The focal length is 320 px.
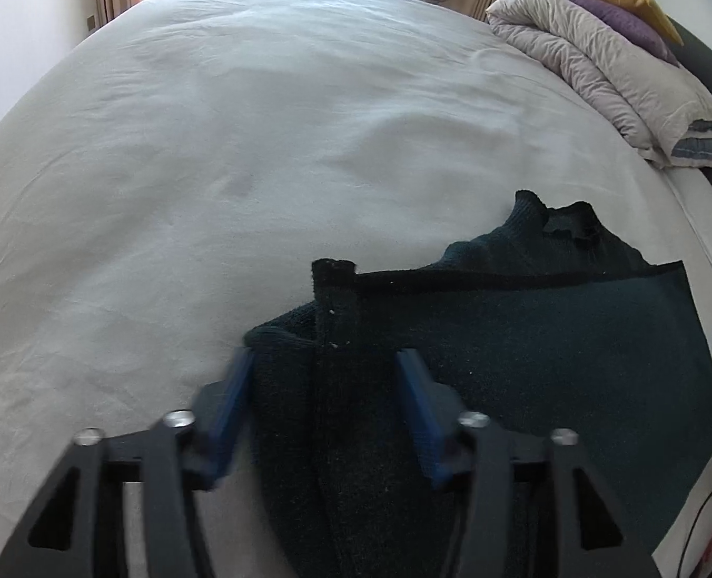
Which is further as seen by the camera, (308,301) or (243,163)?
(243,163)

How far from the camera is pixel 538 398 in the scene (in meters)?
0.130

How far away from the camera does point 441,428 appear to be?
0.245ft

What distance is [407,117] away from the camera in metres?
0.262

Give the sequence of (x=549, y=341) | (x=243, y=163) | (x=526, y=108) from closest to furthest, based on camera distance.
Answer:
(x=549, y=341) → (x=243, y=163) → (x=526, y=108)

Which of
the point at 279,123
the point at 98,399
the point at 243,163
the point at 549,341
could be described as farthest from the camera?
the point at 279,123

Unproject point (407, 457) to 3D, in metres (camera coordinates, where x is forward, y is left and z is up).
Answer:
(0.105, -0.020, -0.060)

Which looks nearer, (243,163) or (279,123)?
(243,163)

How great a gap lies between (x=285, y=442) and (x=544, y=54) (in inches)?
50.39

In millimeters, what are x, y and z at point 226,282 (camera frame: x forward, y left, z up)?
(144, 61, 3)

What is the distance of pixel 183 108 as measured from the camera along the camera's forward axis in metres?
0.203

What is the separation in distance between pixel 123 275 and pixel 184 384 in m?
0.065

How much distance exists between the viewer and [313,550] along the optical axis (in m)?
0.086

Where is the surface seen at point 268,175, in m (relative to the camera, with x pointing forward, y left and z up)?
(0.186, 0.053, 0.070)

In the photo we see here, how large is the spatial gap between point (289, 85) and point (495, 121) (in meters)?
0.235

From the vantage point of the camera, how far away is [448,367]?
0.131m

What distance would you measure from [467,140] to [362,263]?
0.624 ft

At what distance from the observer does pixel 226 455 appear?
7.0cm

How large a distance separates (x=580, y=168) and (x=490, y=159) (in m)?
0.190

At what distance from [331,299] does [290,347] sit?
0.028 m

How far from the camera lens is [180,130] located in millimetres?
189

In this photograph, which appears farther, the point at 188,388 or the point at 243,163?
the point at 243,163

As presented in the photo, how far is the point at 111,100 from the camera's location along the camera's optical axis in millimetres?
190
